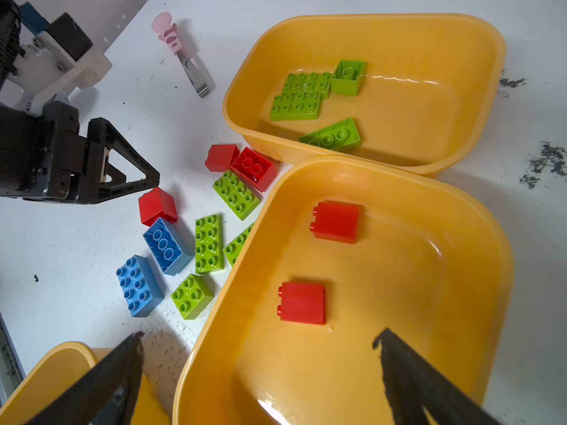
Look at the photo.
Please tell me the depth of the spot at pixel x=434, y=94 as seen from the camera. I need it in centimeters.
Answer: around 27.8 cm
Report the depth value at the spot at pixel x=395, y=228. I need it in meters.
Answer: around 0.235 m
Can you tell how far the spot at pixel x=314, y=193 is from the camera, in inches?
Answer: around 9.6 in
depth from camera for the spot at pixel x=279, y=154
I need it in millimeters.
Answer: around 268 mm
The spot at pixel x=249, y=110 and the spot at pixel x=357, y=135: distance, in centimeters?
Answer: around 14.0 cm
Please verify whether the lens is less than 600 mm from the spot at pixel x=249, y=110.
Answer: yes
